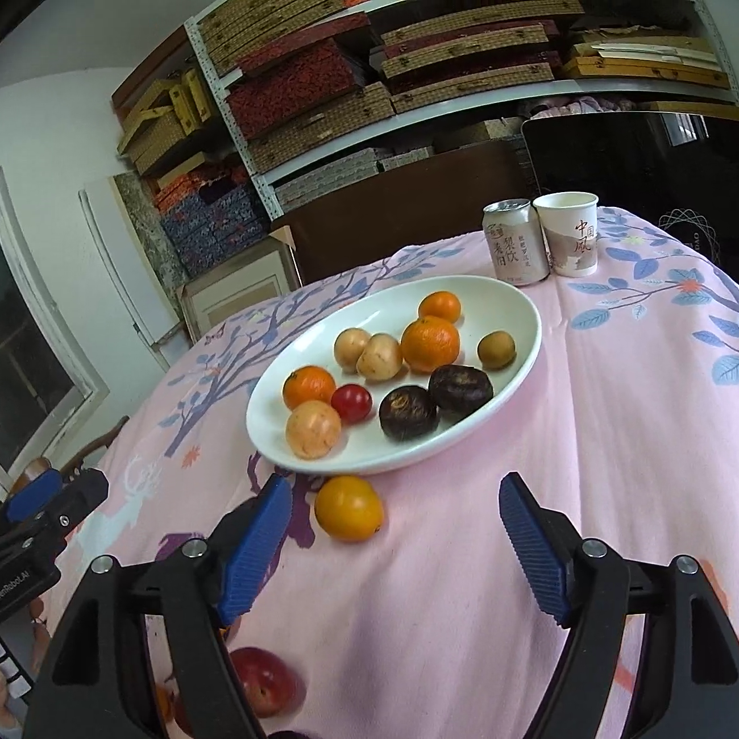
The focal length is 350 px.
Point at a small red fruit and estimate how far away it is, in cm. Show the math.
Location: (352, 401)
Endpoints: (340, 386), (365, 418)
Apparent size = √((365 - 340)² + (418 - 386)²) = 41 px
Physical size ≈ 3.0 cm
Distance = focal length × physical size / apparent size = 350 × 3.0 / 41 = 25.6 cm
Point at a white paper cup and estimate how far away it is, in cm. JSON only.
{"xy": [566, 214], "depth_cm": 28.5}
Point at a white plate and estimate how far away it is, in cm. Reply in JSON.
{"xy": [490, 303], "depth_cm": 30.9}
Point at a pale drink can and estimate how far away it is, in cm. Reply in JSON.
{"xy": [513, 229], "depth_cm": 32.1}
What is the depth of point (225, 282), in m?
1.25
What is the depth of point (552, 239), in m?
0.32
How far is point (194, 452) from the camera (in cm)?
33.0
